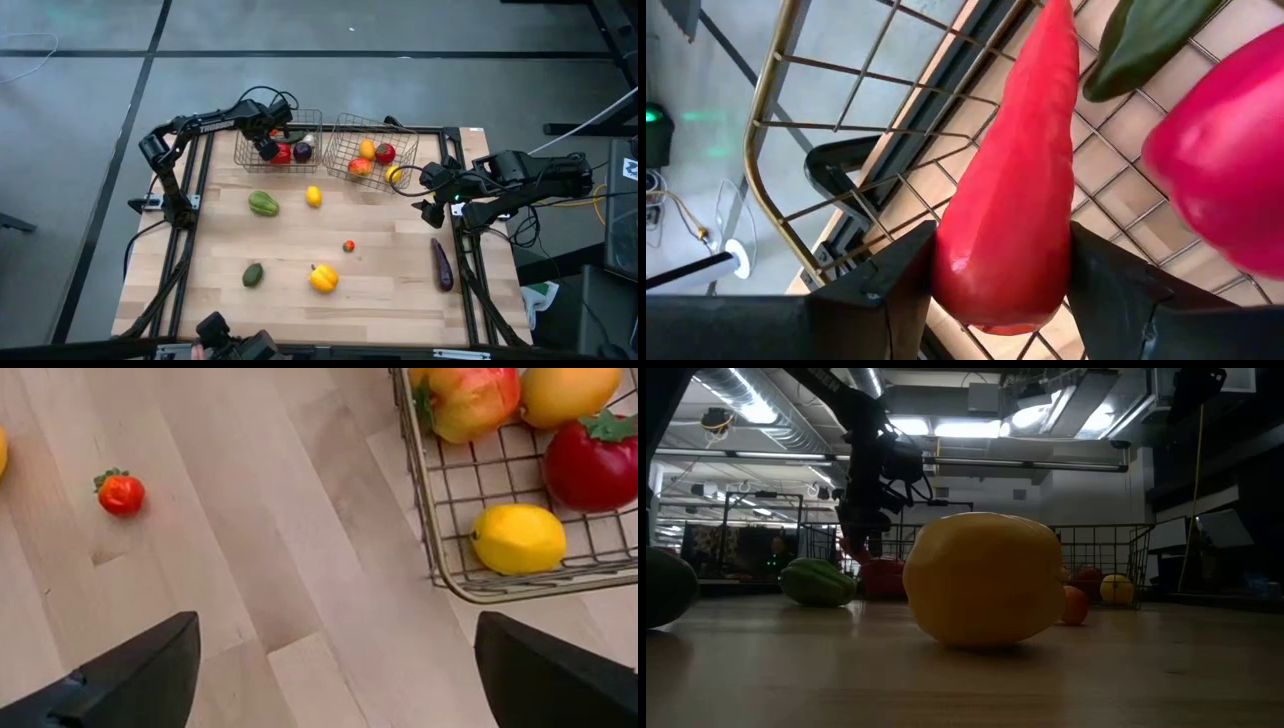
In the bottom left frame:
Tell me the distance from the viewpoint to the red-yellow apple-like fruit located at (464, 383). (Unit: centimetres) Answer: 32.4 cm
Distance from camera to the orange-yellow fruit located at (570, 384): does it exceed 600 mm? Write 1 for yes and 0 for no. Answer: 0
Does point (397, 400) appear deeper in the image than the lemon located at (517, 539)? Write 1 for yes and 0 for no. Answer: 1
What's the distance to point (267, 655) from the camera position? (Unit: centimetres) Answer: 35.1 cm
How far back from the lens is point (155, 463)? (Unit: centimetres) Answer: 37.5 cm
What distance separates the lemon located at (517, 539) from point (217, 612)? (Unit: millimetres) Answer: 221 mm
